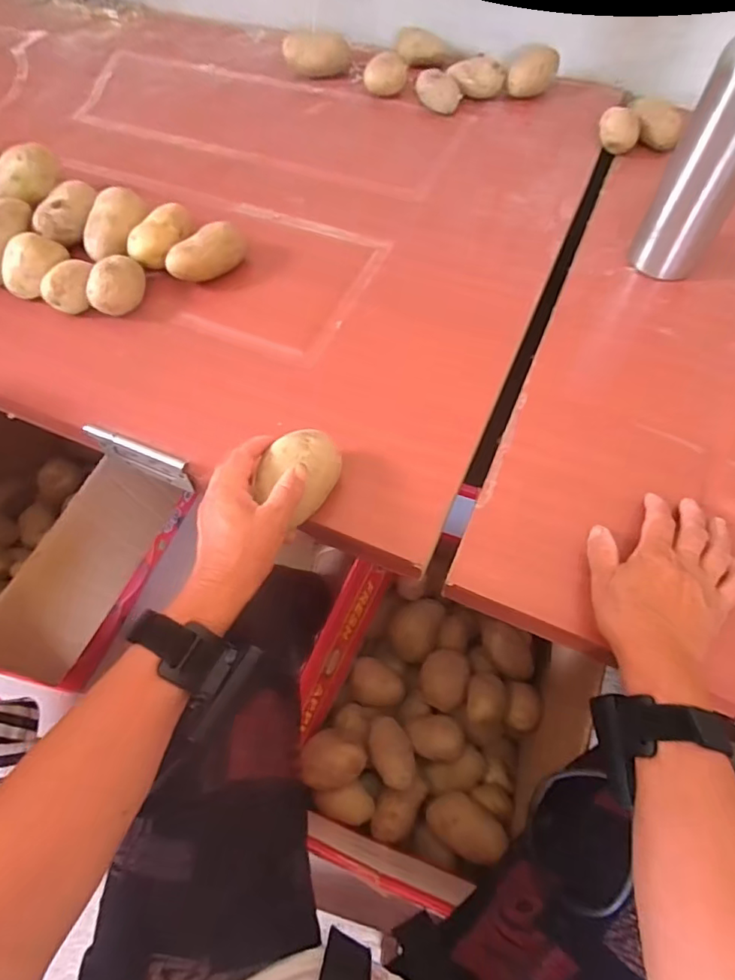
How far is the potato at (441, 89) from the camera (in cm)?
72.1
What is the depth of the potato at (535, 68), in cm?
71.5
